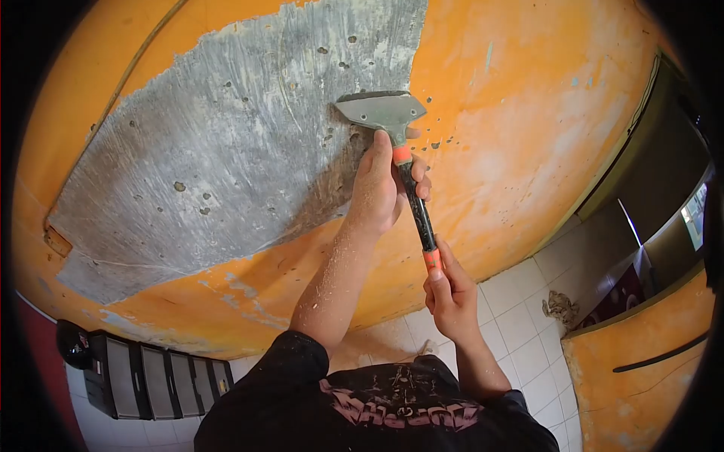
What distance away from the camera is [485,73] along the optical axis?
22.8 centimetres

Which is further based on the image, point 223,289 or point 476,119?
point 223,289

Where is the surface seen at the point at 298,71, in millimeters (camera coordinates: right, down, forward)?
(-69, -162, 181)

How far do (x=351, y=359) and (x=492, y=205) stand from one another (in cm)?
127.5

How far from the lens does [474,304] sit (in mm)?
289

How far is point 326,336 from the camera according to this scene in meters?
0.346

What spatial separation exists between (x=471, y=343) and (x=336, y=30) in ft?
1.352

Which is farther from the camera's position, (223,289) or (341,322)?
(223,289)

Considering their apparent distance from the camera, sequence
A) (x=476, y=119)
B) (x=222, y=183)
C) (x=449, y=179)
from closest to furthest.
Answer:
(x=222, y=183), (x=476, y=119), (x=449, y=179)

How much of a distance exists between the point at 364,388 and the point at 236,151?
0.364 metres

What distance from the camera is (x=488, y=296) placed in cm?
147.6

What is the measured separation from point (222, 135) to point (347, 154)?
16.4cm

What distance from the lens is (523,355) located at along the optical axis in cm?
121.6

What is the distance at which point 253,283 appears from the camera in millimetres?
521

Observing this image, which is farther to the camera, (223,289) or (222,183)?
(223,289)

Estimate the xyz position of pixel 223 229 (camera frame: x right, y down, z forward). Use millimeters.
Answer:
(-235, -9, 328)

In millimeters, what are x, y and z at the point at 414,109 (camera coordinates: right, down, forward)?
(55, -147, 241)

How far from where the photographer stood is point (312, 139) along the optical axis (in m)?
0.260

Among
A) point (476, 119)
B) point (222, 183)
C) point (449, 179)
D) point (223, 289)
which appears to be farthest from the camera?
point (223, 289)

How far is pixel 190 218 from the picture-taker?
280mm

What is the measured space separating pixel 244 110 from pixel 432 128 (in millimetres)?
249

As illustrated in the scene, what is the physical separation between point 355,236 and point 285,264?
267 millimetres

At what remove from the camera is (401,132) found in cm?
24.2
